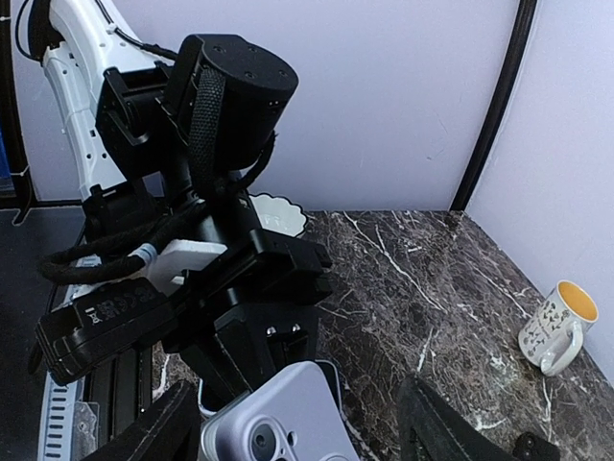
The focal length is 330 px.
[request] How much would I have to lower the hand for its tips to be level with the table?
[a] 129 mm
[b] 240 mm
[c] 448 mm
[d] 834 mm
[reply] b
